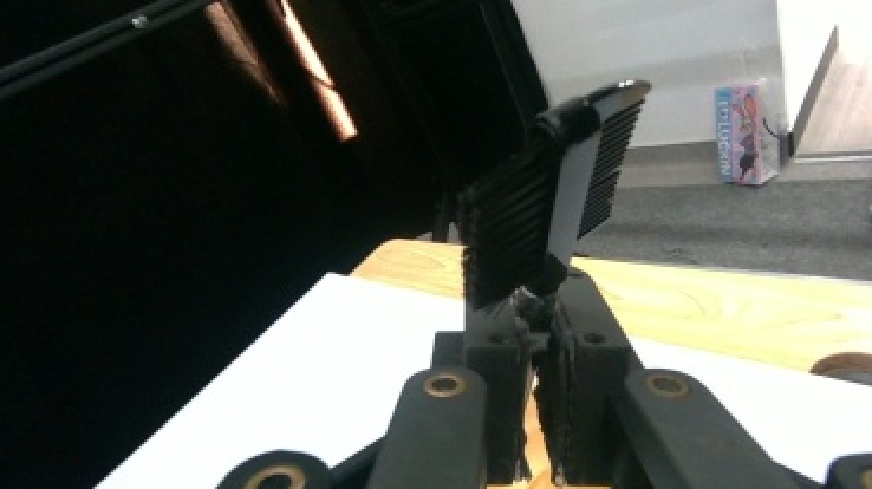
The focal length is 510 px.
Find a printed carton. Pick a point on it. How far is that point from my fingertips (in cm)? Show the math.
Where the fingertips would meet: at (516, 322), depth ~ 11.2 cm
Printed carton: at (743, 131), depth ~ 131.0 cm
Forward = object depth - fingertip depth = 131.0 - 11.2 = 119.8 cm
Right of the fingertips ~ 68.0 cm
Down from the fingertips ~ -40.3 cm
Total distance = sqrt(forward**2 + right**2 + down**2) = sqrt(119.8**2 + 68.0**2 + (-40.3)**2) = 143.5 cm
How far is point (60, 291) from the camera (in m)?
0.943
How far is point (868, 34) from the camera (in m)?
1.678
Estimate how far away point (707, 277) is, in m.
0.401
